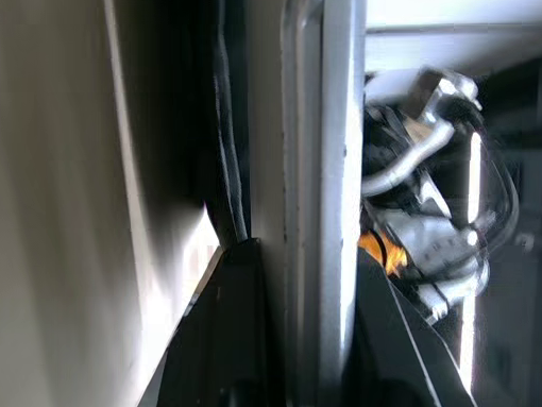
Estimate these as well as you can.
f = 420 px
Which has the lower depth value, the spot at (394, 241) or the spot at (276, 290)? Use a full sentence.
Comparing how far the spot at (394, 241) and the spot at (276, 290) are from the camera, the nearer is the spot at (276, 290).
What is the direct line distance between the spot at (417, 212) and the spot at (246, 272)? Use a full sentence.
As the crow flies, the spot at (417, 212) to the spot at (246, 272) is 11.1 inches.
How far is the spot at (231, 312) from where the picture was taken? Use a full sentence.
The camera is separated from the spot at (231, 312) by 2.6 inches.
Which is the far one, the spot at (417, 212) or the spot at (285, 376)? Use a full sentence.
Comparing the spot at (285, 376) and the spot at (417, 212), the more distant object is the spot at (417, 212).
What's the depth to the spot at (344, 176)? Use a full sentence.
The distance from the camera to the spot at (344, 176) is 2.2 inches.
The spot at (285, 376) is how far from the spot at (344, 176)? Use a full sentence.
The spot at (344, 176) and the spot at (285, 376) are 1.2 inches apart.
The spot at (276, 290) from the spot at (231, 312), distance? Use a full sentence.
The distance from the spot at (276, 290) to the spot at (231, 312) is 0.3 inches.
